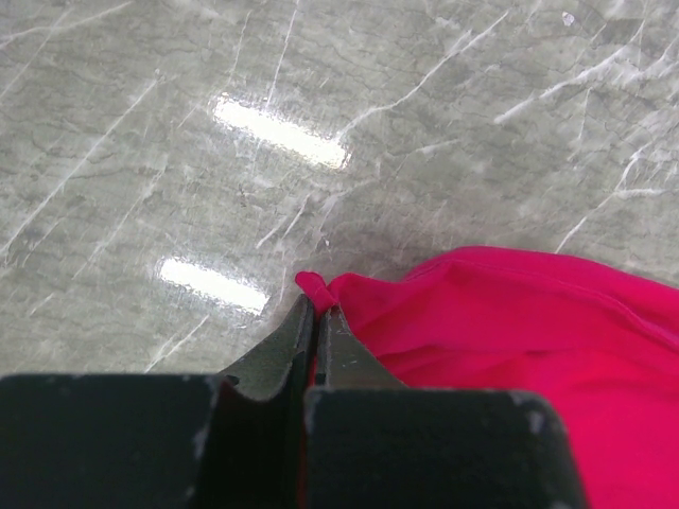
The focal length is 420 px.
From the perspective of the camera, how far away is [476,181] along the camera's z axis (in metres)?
0.234

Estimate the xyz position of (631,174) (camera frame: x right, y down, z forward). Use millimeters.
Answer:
(170, -48, 238)

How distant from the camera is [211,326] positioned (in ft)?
0.786

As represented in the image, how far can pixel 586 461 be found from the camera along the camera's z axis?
0.828 feet

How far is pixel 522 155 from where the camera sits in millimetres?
233

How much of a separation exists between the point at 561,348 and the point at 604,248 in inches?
2.65

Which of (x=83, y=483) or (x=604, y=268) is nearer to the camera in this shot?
(x=83, y=483)

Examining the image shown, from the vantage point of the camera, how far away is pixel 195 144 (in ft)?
0.734

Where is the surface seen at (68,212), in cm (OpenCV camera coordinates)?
(-14.8, -2.4, 22.6)

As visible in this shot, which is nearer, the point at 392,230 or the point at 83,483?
the point at 83,483

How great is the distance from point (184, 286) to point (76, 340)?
0.071 meters

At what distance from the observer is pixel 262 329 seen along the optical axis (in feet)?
0.791

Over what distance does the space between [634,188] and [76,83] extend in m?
0.316

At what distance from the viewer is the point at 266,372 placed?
80 millimetres

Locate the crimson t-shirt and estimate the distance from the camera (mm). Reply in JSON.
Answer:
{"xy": [509, 350], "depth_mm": 222}

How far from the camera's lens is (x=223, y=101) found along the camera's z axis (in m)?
0.221

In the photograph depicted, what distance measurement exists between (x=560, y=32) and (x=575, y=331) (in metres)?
0.163
